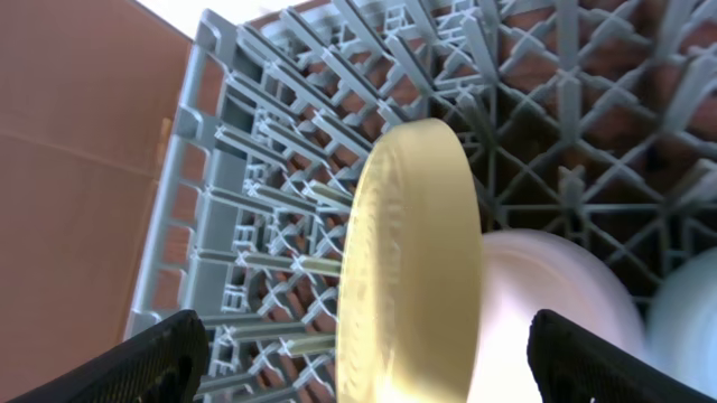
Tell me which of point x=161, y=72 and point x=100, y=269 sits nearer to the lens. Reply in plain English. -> When point x=161, y=72 and point x=100, y=269 are compared by distance to the camera, the closer is point x=100, y=269.
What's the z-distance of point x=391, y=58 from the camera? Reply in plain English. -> The camera sees point x=391, y=58 at a depth of 338 millimeters.
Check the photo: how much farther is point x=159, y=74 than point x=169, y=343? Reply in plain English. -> The difference in camera distance, point x=159, y=74 minus point x=169, y=343, is 432 millimeters.
